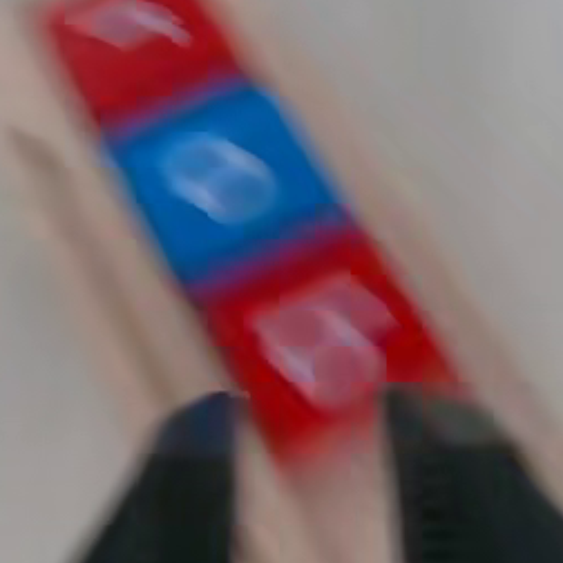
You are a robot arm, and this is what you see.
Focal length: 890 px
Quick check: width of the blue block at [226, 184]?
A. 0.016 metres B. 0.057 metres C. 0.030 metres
C. 0.030 metres

